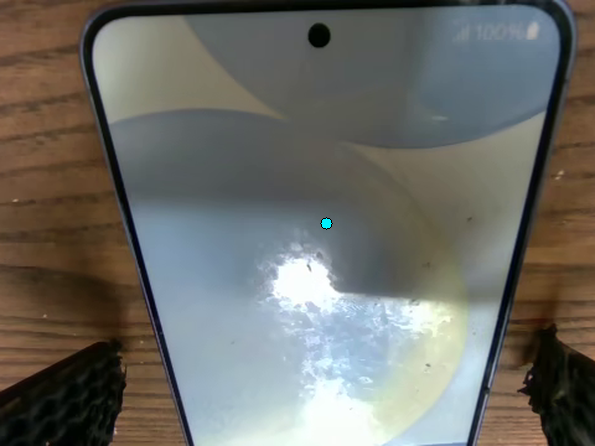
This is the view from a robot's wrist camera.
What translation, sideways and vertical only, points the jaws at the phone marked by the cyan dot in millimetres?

right: 3 millimetres, up: 38 millimetres

